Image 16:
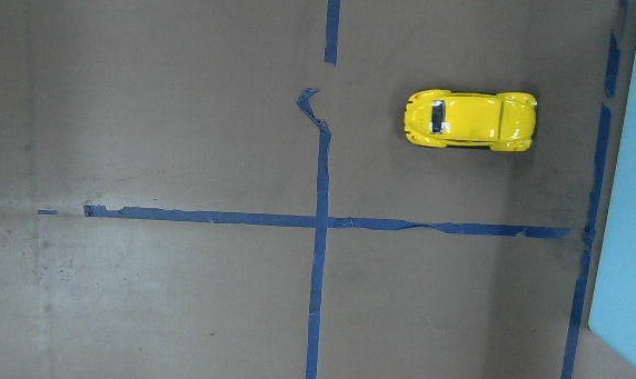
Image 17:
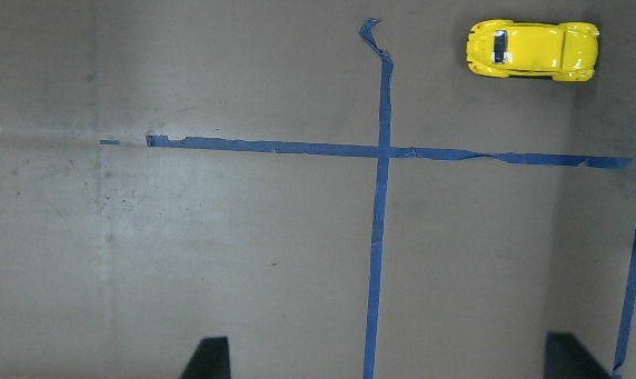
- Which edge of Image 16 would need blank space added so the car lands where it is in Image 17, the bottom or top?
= bottom
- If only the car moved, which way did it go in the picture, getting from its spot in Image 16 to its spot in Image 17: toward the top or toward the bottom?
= toward the top
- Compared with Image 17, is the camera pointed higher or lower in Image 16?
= higher
